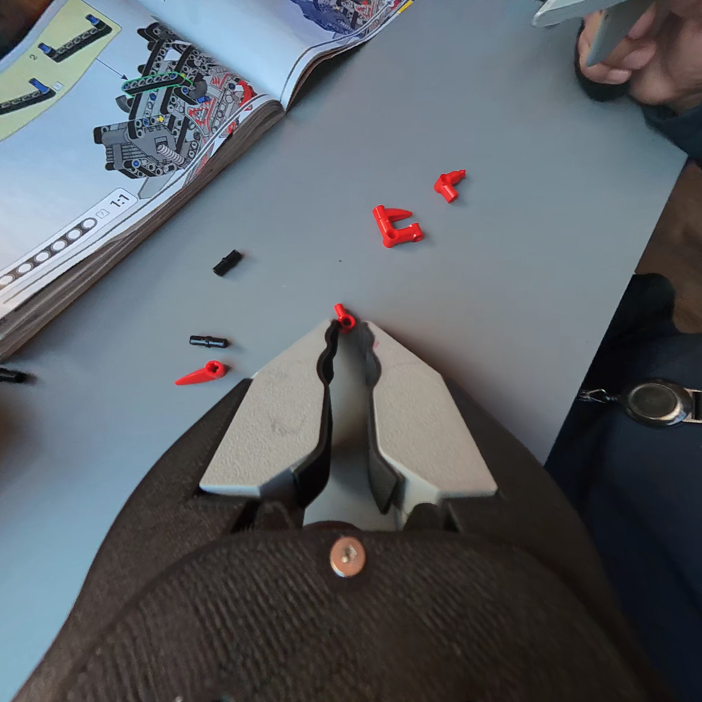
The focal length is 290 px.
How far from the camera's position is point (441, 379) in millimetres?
95

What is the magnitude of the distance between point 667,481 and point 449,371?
5.57 inches

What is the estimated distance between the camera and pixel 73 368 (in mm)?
133

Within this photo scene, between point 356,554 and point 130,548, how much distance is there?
0.041 m

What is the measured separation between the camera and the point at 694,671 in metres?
0.140

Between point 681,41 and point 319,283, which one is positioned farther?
point 681,41

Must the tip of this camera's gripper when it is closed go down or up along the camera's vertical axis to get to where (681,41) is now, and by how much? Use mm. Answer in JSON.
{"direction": "up", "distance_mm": 175}

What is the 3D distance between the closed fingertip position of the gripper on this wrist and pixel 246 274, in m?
0.060

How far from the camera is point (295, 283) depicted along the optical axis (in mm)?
158

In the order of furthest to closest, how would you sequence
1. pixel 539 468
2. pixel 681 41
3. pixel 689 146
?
pixel 689 146
pixel 681 41
pixel 539 468

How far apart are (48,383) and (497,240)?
245 mm

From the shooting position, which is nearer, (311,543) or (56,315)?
(311,543)

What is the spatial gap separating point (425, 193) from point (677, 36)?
0.590 feet

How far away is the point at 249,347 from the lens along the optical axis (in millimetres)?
146

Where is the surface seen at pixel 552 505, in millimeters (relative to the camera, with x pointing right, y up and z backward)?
(42, -32, -61)

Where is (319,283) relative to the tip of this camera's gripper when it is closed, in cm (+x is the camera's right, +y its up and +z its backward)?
(-1.7, 2.2, -0.8)

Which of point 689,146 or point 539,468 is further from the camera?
point 689,146

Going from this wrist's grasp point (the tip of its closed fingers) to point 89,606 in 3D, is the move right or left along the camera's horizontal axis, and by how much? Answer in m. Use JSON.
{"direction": "left", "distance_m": 0.042}

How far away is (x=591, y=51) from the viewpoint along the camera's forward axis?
0.161m

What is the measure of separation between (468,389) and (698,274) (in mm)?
1593

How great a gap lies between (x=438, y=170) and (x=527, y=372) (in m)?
0.137

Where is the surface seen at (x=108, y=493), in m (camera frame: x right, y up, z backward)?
(-0.101, -0.059, -0.123)

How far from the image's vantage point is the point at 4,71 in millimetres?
157

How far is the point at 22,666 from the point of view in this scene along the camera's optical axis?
0.107 meters

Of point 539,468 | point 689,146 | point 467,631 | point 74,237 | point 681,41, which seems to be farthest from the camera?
point 689,146

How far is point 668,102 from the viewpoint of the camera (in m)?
0.219

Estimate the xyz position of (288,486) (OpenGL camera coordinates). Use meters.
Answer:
(-0.014, -0.031, -0.067)
